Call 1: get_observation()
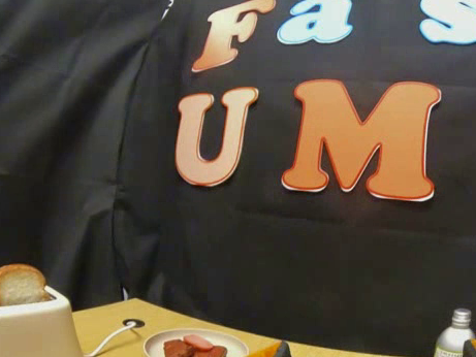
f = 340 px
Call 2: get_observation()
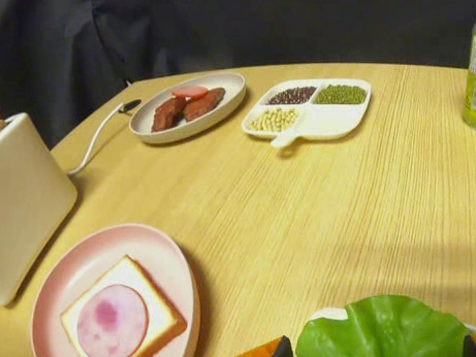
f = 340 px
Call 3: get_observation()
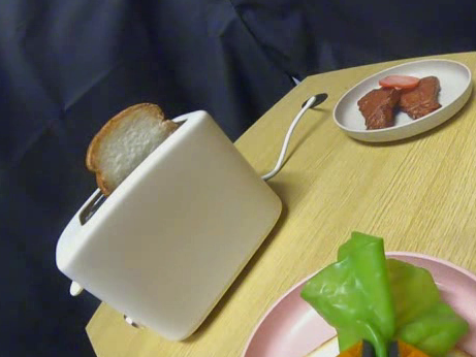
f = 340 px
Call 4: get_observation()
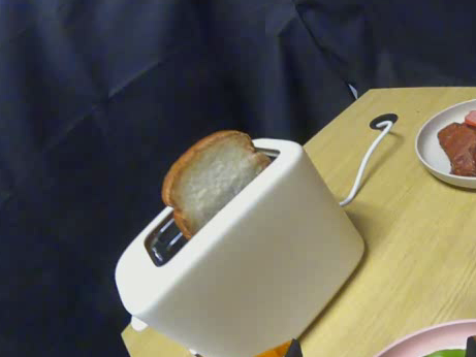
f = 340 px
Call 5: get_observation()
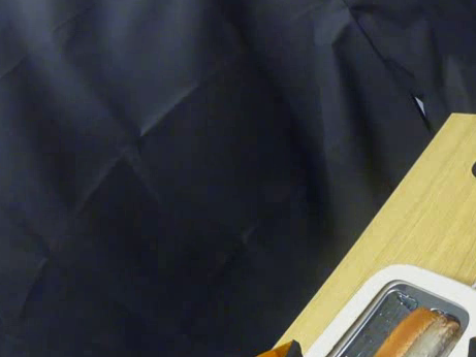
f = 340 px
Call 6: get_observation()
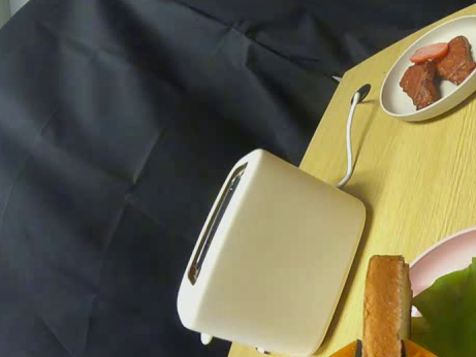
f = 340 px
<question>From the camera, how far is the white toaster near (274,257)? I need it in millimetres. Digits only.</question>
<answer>325</answer>
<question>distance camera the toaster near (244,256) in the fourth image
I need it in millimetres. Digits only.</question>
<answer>266</answer>
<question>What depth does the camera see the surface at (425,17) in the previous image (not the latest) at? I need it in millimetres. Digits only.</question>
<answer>663</answer>
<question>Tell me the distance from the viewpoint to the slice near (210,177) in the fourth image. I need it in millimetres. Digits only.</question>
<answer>270</answer>
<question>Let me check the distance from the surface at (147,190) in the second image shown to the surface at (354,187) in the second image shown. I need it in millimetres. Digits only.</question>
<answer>264</answer>
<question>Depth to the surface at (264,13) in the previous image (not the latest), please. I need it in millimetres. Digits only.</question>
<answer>788</answer>
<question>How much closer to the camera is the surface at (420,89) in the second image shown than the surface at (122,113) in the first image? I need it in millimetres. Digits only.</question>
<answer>867</answer>
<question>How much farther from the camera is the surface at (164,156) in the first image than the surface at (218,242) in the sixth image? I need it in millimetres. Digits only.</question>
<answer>829</answer>
